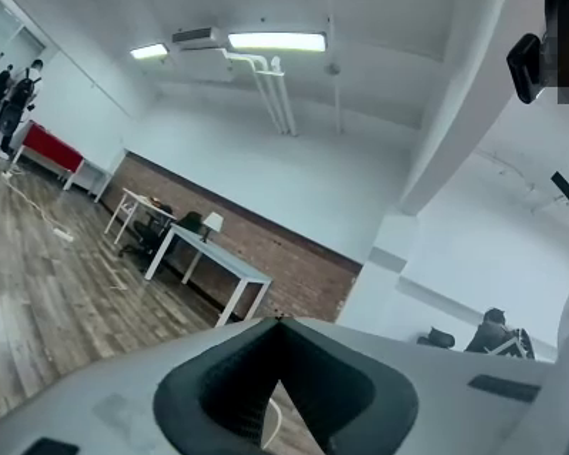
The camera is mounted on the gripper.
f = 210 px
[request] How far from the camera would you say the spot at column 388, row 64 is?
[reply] Approx. 181 cm.
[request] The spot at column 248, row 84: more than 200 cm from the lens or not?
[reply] Yes.
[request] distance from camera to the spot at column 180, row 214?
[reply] Approx. 333 cm.
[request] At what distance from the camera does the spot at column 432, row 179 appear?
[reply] Approx. 154 cm.
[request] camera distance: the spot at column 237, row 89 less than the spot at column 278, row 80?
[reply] No.
